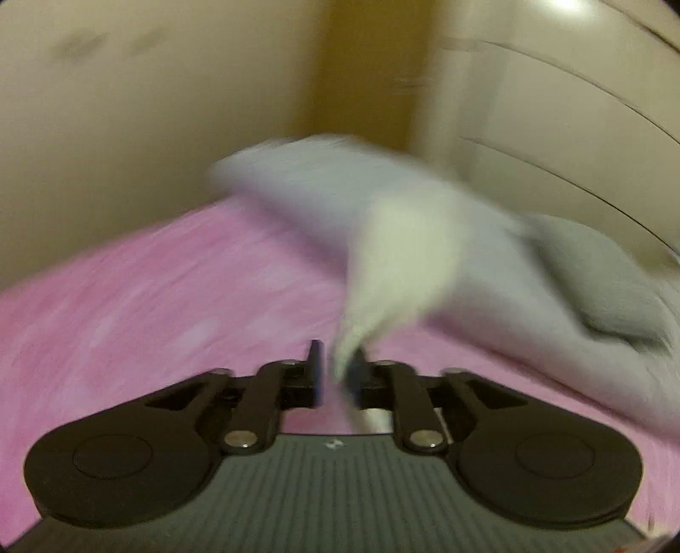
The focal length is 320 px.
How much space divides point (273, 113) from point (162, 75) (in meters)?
0.780

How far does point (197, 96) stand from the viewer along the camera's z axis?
4.052 feet

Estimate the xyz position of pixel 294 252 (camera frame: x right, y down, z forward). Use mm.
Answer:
(-73, -40, 605)

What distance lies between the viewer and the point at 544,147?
4.421 ft

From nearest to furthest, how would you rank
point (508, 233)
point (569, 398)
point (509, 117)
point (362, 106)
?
1. point (569, 398)
2. point (508, 233)
3. point (509, 117)
4. point (362, 106)

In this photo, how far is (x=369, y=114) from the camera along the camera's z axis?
185.1 centimetres

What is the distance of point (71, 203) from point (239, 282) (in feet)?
3.390

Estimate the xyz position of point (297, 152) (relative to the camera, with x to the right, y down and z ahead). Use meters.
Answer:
(-0.086, -0.296, 0.737)

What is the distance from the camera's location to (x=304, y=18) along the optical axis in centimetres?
146.8

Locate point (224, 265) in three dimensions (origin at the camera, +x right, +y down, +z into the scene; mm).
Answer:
(-187, -13, 531)

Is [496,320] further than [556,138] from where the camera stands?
No

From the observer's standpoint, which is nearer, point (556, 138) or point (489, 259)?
point (489, 259)

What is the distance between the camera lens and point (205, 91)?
4.118 feet

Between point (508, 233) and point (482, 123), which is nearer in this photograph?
point (508, 233)

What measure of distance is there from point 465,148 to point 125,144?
1.760 meters

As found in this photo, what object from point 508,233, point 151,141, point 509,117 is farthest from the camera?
point 509,117

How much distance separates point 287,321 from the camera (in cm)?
46.8

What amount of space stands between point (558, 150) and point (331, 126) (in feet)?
4.760

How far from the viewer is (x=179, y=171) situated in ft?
4.456

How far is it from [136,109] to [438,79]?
1.589 metres

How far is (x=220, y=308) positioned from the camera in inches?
17.84

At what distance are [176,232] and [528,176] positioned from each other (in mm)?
1743

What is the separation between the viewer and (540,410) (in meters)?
0.061
